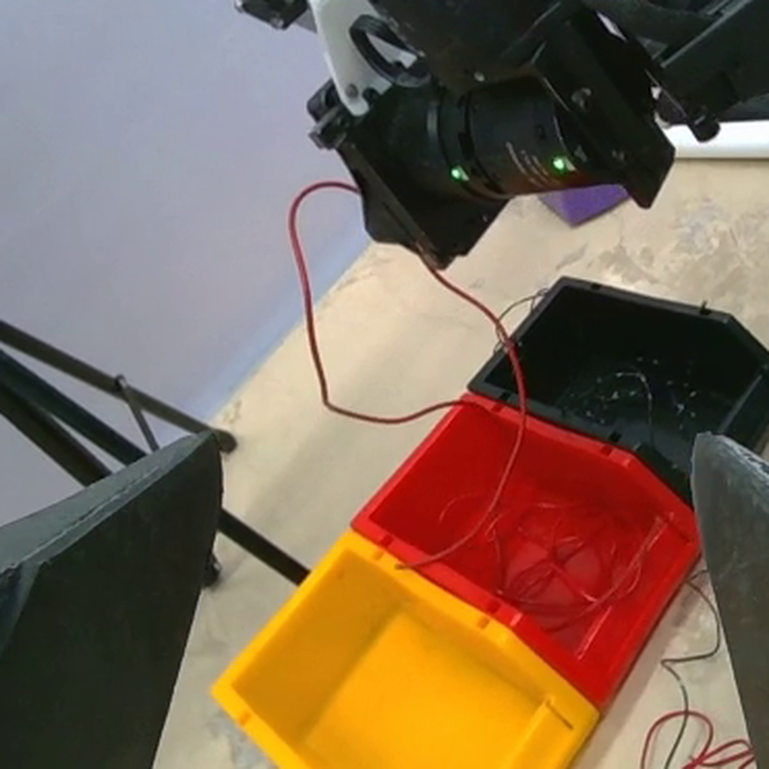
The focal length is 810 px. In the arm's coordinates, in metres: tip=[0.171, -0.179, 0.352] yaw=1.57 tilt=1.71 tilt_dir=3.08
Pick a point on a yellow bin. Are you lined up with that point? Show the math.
Yellow bin: pixel (386, 695)
Going straight down, the gripper lands: below the image
Offset right in the image ~ -0.189 m
Offset up in the image ~ 0.137 m
Image right, in the arm's axes = (cos(yaw), sin(yaw)) = (cos(1.57), sin(1.57)) = (0.001, 1.000)
Image up, in the arm's axes = (-sin(yaw), cos(yaw)) = (-1.000, 0.001)
Move = offset right * image right + offset up * image up = -0.189 * (0.001, 1.000) + 0.137 * (-1.000, 0.001) = (-0.137, -0.189) m
New position = tip + move = (0.171, -0.179) + (-0.137, -0.189) = (0.034, -0.368) m
Distance to move = sqrt((-0.137)**2 + (-0.189)**2) = 0.233 m
Lined up (within 0.02 m)? 0.233 >= 0.02, so no
